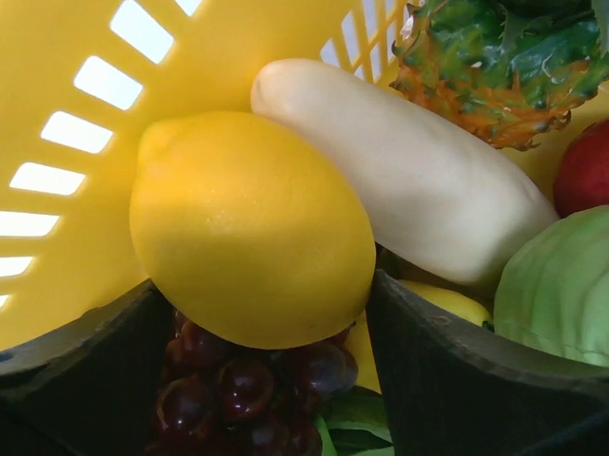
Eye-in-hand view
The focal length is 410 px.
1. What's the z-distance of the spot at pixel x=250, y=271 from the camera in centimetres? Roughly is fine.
around 11 cm
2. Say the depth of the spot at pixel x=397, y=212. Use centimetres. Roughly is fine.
around 16 cm
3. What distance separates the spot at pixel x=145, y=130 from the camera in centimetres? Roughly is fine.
around 12 cm
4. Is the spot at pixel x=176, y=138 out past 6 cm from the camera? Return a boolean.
true
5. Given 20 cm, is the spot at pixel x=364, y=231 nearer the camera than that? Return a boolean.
true
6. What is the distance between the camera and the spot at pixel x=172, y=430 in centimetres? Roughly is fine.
around 12 cm
